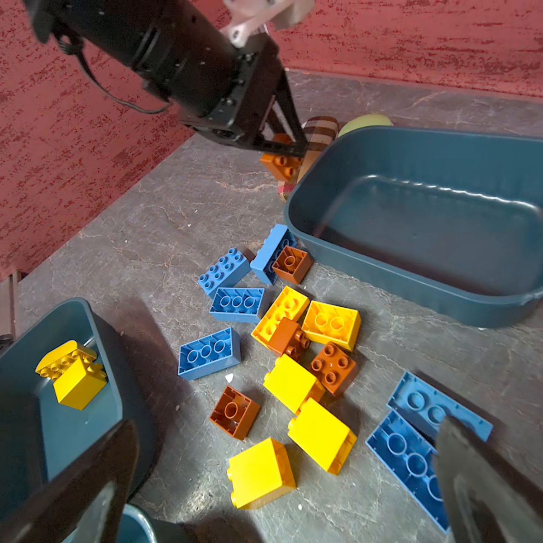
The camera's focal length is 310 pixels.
The approach depth from the fingertips to the blue lego near (x=418, y=400) is about 4 inches.
The horizontal offset in the image from the tool tip to the blue lego near (x=418, y=400) is 4 inches to the right.
The yellow brick near (x=318, y=432) lies ahead of the gripper tips, along the gripper axis, by 3 inches.
Straight-line range from the fingertips to the blue brick near (x=212, y=353): 9 inches.
